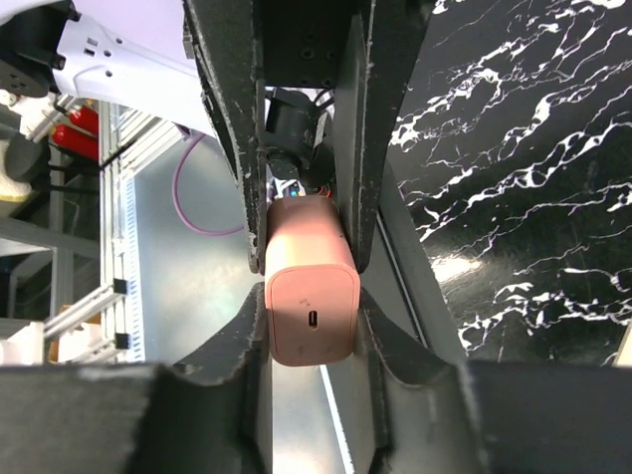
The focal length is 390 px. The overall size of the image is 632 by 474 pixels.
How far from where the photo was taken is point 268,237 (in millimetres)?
127

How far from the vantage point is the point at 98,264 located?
2192 mm

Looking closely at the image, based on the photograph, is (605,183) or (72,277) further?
(72,277)

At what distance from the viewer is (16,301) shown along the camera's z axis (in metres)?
2.400

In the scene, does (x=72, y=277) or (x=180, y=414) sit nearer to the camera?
(x=180, y=414)

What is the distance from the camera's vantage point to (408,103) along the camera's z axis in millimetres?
513

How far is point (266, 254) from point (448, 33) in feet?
1.665

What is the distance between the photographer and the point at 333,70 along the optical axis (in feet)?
0.508

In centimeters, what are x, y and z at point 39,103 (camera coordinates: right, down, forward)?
(-79.6, -38.5, 112.2)

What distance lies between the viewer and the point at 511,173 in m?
0.419

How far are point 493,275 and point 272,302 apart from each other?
351mm

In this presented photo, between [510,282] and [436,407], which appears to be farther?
[510,282]

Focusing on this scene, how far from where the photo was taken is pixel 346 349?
0.126 m

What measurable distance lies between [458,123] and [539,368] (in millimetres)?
483

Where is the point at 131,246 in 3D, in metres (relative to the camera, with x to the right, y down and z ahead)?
(-0.364, 0.019, 0.770)

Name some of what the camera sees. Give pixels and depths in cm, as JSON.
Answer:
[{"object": "block", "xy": [309, 322], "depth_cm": 12.0}]

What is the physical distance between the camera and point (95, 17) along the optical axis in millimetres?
356

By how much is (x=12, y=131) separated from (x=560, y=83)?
7.741 feet
